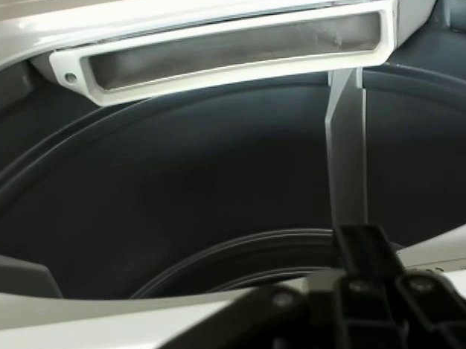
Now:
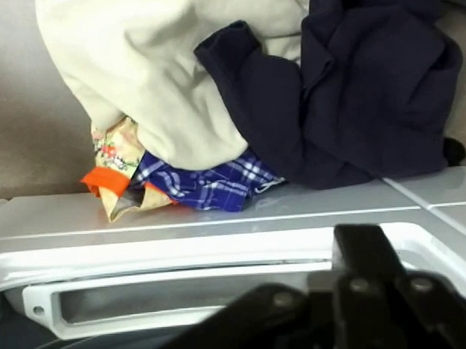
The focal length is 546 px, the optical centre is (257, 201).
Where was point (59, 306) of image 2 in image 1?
[91, 72]
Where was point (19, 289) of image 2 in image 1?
[45, 55]
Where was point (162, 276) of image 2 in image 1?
[197, 32]
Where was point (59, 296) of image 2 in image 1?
[89, 61]
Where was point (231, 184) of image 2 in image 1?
out of view
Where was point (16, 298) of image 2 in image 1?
[44, 66]
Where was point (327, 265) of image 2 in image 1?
[385, 5]
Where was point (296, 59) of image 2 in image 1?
out of view
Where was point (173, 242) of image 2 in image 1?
out of view
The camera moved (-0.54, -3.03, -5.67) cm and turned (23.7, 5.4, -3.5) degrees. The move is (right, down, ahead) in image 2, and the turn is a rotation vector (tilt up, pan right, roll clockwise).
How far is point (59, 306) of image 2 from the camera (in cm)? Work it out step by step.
Same point in image 1: (91, 72)
Lens distortion: small
Corrected for the turn = (91, 72) rotated by (-23.7, -5.4, 3.5) degrees = (37, 289)
Disparity in x = 37 - 59 = -22 px
Pixels from centre = 37 - 257 = -220 px
Depth = (focal length * move right - pixels from centre * move ahead) / disparity = (546 * (-0.54) - (-220) * (-5.67)) / (-22) = (-294.84 - 1247.4) / (-22) = -1542.24 / (-22) = 70.1 cm
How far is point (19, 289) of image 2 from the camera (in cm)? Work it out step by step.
Same point in image 1: (45, 55)
Lens distortion: small
Corrected for the turn = (45, 55) rotated by (-23.7, -5.4, 3.5) degrees = (-8, 269)
Disparity in x = -8 - 19 = -27 px
Pixels from centre = -8 - 257 = -265 px
Depth = (focal length * move right - pixels from centre * move ahead) / disparity = (546 * (-0.54) - (-265) * (-5.67)) / (-27) = (-294.84 - 1502.55) / (-27) = -1797.39 / (-27) = 66.6 cm
